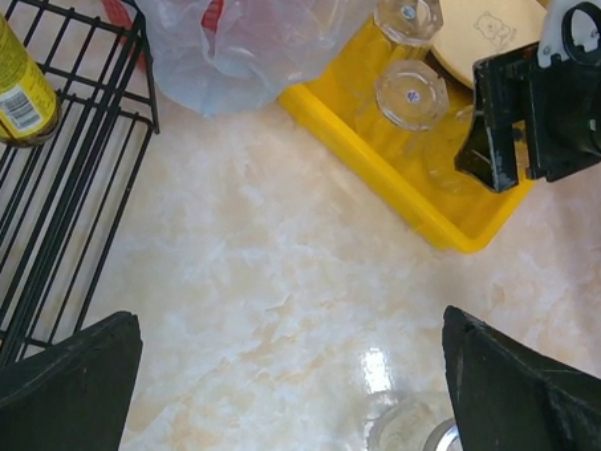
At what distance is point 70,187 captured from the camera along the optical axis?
0.943ft

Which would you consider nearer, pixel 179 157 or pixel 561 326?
pixel 179 157

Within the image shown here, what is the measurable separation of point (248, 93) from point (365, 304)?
220mm

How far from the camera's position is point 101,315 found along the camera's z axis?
0.424 meters

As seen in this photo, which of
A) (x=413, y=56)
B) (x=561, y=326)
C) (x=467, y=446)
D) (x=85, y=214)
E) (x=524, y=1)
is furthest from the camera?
(x=524, y=1)

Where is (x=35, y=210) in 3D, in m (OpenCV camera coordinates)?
(-0.225, -0.013, 0.432)

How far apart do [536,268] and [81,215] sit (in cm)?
43.8

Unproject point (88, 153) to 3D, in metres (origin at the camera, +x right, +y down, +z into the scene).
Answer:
(-0.123, -0.042, 0.299)

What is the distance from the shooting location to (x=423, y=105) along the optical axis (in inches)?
17.61

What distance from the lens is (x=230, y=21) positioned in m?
0.303

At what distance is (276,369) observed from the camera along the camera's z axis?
0.442m

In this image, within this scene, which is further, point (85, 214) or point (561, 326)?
point (561, 326)

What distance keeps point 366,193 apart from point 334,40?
7.94 inches

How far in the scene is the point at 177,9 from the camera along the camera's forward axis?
0.290m

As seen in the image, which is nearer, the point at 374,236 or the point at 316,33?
the point at 316,33

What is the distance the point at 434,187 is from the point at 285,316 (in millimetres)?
200

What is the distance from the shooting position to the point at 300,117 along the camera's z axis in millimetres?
499

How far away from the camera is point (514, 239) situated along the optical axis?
1.741ft

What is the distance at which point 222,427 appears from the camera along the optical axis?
41.8 cm

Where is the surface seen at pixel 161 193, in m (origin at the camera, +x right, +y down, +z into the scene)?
(-0.126, -0.029, 0.466)

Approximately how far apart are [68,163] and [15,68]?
0.206m

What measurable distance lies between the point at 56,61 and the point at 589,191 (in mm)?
558

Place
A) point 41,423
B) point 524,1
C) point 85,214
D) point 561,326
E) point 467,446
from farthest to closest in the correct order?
point 524,1 > point 561,326 > point 85,214 > point 467,446 > point 41,423
